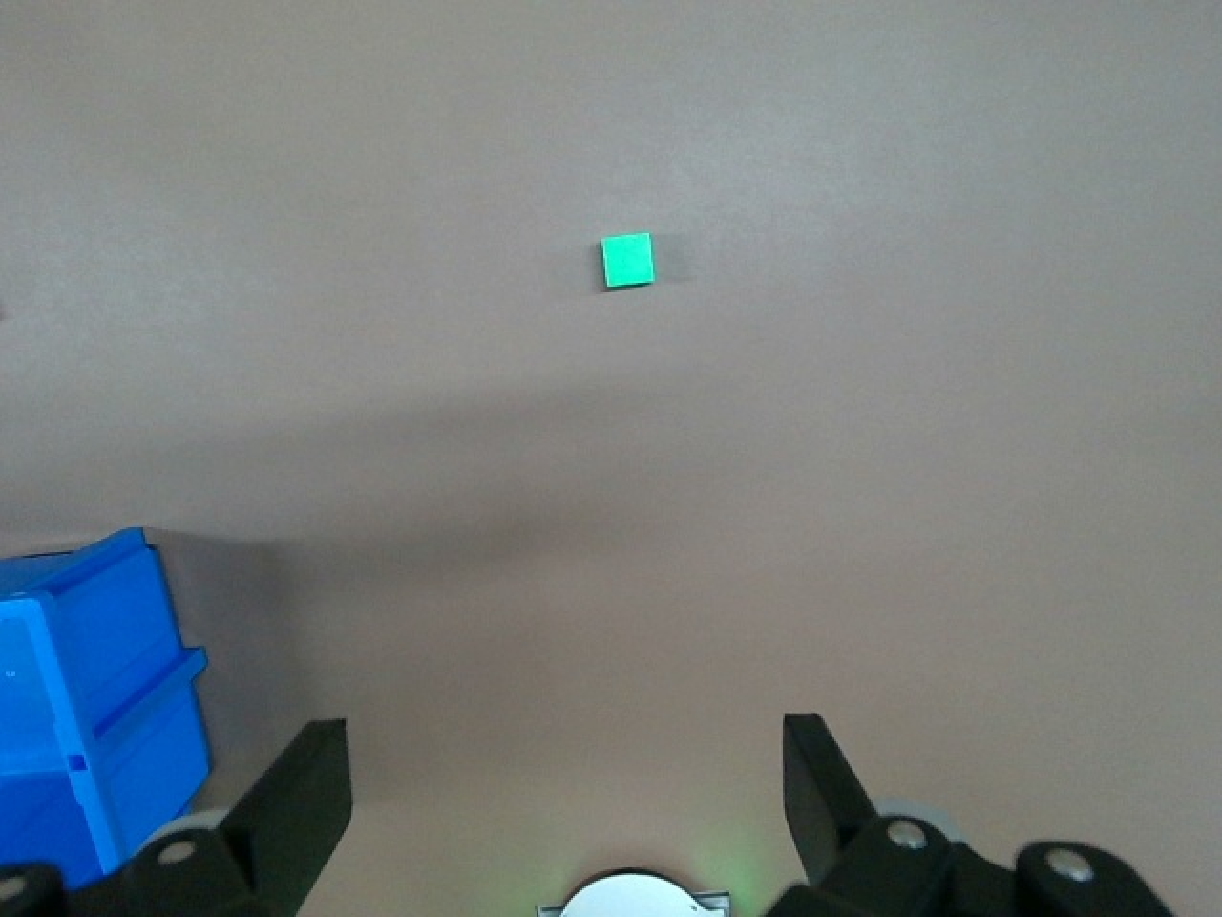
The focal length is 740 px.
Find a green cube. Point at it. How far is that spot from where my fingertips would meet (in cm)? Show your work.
Where the fingertips would meet: pixel (567, 730), depth ≈ 16.4 cm
Green cube: pixel (629, 260), depth ≈ 53.3 cm
Ahead = object depth − fingertip depth = 53.3 − 16.4 = 36.9 cm
Right of the fingertips ≈ 2.0 cm
Down from the fingertips ≈ -20.4 cm
Distance = √(ahead² + right² + down²) = √(36.9² + 2.0² + (-20.4)²) = 42.2 cm
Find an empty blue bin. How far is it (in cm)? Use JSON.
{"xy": [117, 633], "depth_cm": 56.9}
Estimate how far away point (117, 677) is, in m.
0.562
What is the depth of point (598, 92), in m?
0.534
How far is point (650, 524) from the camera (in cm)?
61.4
